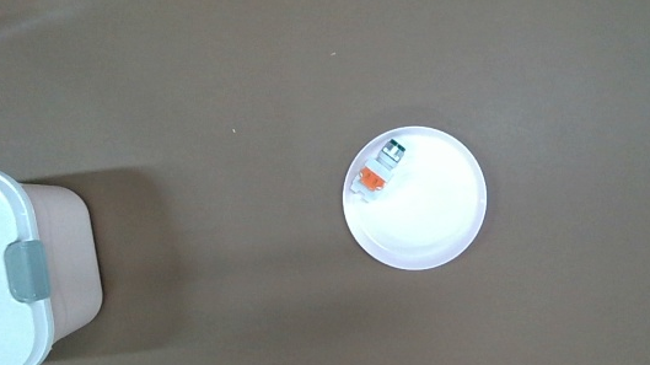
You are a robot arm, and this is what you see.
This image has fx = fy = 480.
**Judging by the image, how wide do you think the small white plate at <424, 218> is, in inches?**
The real-world width of the small white plate at <424, 218> is close to 7.2in.

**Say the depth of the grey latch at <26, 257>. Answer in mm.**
The grey latch at <26, 257> appears at a camera distance of 502mm.

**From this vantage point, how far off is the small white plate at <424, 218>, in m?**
Looking through the camera, the small white plate at <424, 218> is about 0.626m away.

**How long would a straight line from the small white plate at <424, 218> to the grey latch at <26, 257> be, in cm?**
The small white plate at <424, 218> and the grey latch at <26, 257> are 45.4cm apart.

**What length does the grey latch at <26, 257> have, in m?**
Measured end to end, the grey latch at <26, 257> is approximately 0.064m.

